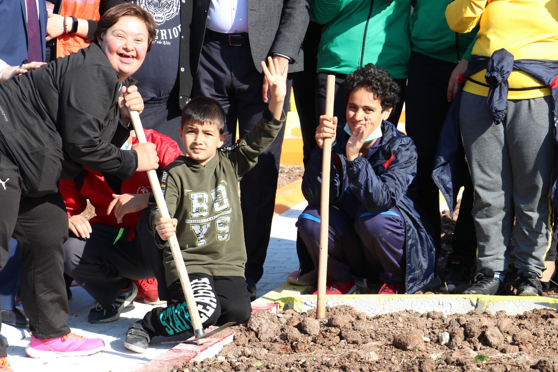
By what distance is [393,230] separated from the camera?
7352 mm

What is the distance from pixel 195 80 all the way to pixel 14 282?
187 centimetres

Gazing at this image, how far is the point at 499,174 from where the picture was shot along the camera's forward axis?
7219 millimetres

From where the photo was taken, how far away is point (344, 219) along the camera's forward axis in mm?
7805

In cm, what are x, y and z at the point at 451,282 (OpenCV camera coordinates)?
(113, 63, 796)

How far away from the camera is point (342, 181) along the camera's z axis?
305 inches

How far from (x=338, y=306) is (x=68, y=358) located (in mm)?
1604

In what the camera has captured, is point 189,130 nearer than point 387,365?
No

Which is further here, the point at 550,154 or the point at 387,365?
the point at 550,154

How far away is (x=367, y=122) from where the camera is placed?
752 cm

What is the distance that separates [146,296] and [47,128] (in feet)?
8.39

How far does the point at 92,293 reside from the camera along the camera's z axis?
7453mm

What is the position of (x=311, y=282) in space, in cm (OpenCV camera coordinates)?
(22, 64, 816)

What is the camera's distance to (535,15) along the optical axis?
22.3 ft

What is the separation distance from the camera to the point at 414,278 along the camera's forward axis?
24.4 ft

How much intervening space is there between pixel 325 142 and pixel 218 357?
1.55 meters

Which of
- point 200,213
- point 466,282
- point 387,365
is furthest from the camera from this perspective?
point 466,282

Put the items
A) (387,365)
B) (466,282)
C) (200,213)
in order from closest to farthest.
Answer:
(387,365) < (200,213) < (466,282)

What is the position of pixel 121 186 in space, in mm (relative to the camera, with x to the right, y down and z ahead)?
(-989, 5, 7645)

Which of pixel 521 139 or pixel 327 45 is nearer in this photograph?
pixel 521 139

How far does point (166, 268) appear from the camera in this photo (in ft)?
22.0

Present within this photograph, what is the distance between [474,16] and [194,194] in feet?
6.26

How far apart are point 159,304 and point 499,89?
274 cm
